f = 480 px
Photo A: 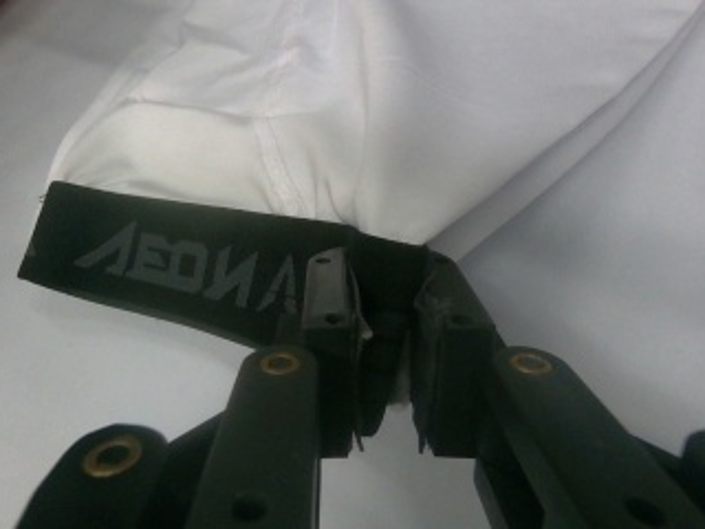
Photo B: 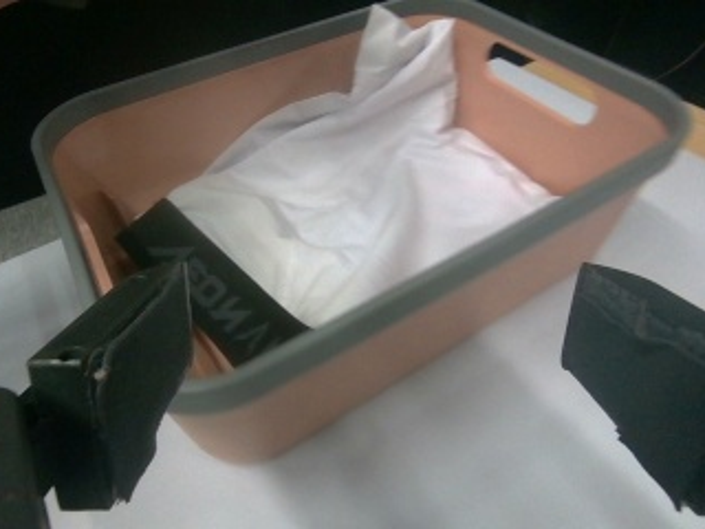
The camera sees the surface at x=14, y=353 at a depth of 9.5in.
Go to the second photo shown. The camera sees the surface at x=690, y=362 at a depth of 2.7in.
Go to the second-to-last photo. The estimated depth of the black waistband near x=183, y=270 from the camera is 5.8in.
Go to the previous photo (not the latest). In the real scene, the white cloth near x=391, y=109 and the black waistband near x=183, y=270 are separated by 3.4in, point to point.
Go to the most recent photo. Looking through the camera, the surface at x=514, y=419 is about 8.6in away.
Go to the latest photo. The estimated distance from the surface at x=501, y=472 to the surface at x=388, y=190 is 6.7in.
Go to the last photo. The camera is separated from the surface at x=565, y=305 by 10.2in.
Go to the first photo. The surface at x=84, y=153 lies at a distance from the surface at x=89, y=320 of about 2.8in.
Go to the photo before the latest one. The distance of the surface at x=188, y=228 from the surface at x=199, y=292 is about 0.9in.
